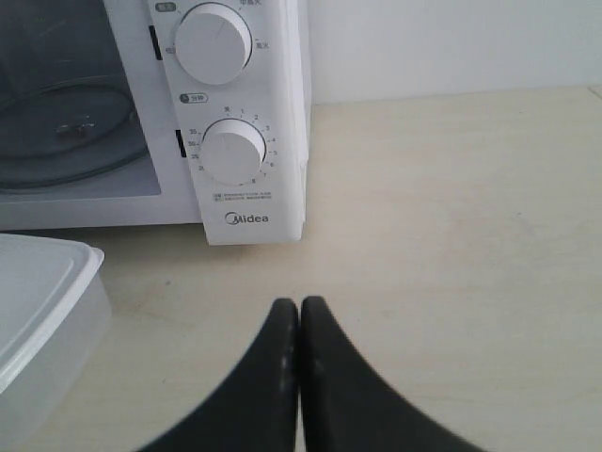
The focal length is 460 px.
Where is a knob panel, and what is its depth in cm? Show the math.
Position in the image: (233, 152)
Edges: (221, 184), (243, 120)
Size in the image = sqrt((243 - 221)**2 + (184 - 120)**2) = 68 px
Real size ~ 4.9 cm
Depth = focal length * real size / size in the image = 460 * 4.9 / 68 = 33.1 cm
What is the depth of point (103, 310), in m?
0.36
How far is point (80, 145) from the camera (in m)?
0.49
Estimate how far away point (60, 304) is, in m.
0.27
